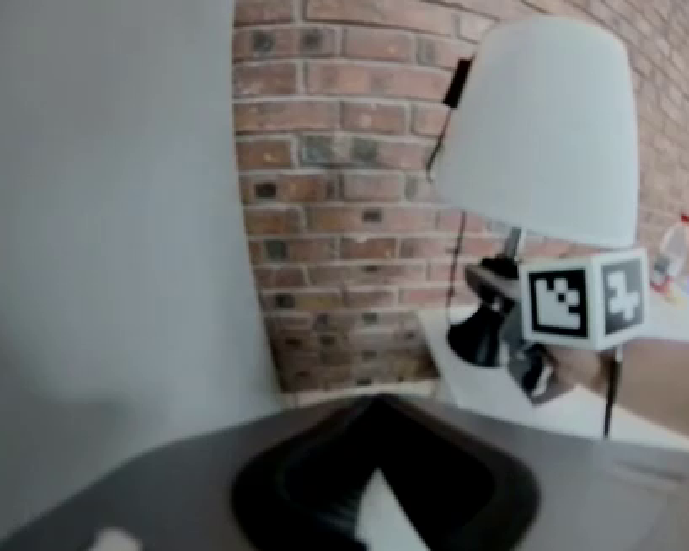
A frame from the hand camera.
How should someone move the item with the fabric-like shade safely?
Unplug it, then lift by the base
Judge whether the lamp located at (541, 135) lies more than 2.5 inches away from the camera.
yep
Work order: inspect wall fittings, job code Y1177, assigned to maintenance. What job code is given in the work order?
The job code is Y1177.
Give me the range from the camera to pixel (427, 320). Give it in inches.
approximately 14.4 inches
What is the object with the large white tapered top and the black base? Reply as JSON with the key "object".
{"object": "table lamp"}
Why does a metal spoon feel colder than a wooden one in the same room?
Metal conducts heat away from your hand faster than wood does.
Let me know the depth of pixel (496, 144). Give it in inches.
approximately 6.0 inches
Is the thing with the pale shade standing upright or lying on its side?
Standing upright
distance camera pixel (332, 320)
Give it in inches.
approximately 22.1 inches
